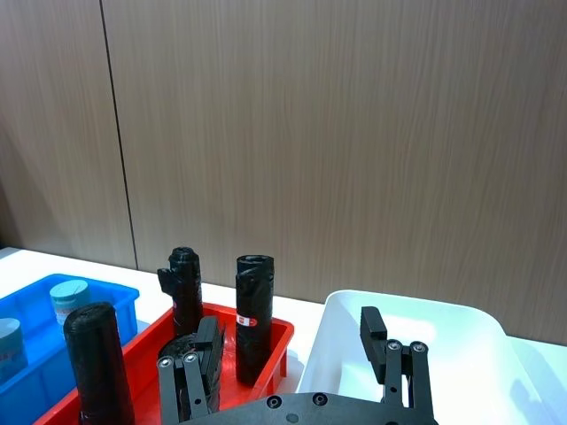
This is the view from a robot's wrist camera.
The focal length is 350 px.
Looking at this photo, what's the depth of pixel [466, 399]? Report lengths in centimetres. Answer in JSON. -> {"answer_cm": 41.1}
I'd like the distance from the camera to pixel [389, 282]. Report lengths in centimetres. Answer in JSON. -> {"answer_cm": 58.8}
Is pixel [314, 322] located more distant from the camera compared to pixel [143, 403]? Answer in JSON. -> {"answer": true}
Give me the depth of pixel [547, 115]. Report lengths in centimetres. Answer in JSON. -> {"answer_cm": 45.1}
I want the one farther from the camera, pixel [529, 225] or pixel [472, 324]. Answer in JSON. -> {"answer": "pixel [529, 225]"}
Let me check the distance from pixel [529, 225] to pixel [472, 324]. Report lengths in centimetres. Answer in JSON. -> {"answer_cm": 18.9}
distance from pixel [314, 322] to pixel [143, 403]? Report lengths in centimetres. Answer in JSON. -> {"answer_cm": 28.1}
